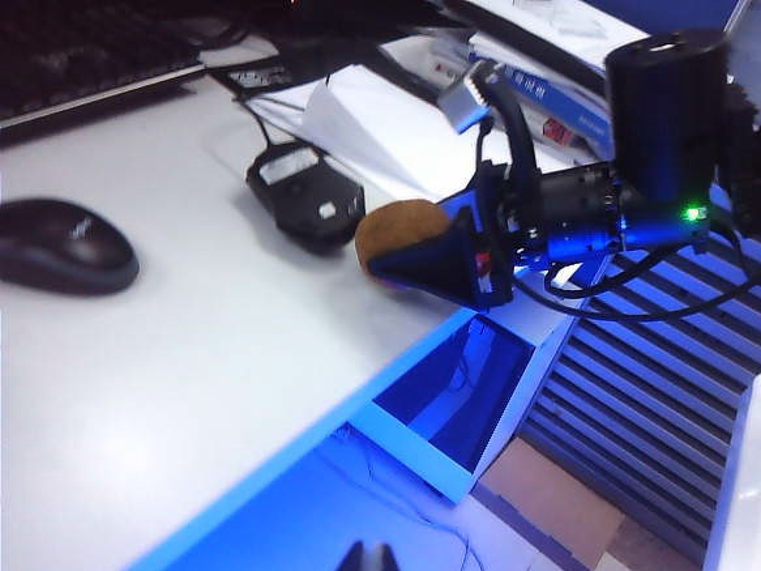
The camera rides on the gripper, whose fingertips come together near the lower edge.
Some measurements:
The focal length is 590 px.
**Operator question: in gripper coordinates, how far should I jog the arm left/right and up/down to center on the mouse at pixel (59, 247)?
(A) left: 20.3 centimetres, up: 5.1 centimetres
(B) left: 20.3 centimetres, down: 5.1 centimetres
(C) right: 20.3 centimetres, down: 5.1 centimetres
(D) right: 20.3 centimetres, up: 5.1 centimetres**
(B)

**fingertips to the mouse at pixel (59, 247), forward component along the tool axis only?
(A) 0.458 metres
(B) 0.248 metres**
(B)

